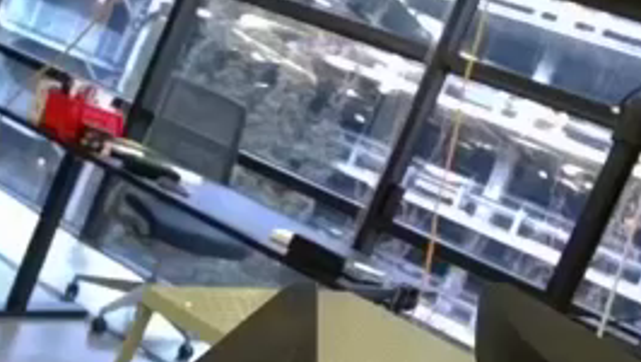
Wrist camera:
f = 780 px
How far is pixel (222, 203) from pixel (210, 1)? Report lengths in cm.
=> Approx. 201 cm
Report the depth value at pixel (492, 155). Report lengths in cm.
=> Approx. 358 cm
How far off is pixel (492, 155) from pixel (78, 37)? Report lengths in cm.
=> Approx. 259 cm
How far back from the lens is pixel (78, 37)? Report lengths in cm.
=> Approx. 466 cm
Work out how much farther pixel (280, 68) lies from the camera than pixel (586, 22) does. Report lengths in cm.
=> Approx. 65 cm
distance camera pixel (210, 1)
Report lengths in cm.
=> Approx. 431 cm
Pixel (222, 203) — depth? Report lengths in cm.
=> Approx. 262 cm
